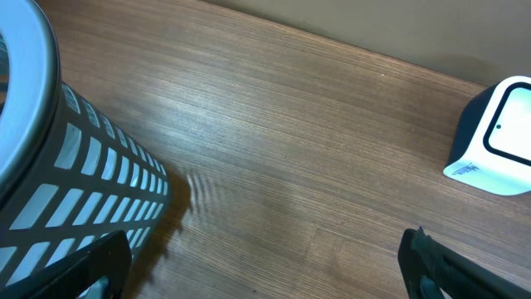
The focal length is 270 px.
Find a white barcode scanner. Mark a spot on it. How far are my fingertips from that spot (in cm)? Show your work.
Where the fingertips would meet: pixel (262, 245), depth: about 9.5 cm
White barcode scanner: pixel (489, 160), depth: about 30.7 cm
Ahead = object depth - fingertip depth = 30.7 - 9.5 = 21.2 cm
Right of the fingertips: about 26.0 cm
Down from the fingertips: about -2.1 cm
Total distance = sqrt(ahead^2 + right^2 + down^2) = sqrt(21.2^2 + 26.0^2 + (-2.1)^2) = 33.6 cm
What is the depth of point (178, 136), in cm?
40.5
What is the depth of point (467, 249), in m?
0.339
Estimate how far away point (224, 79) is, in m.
0.427
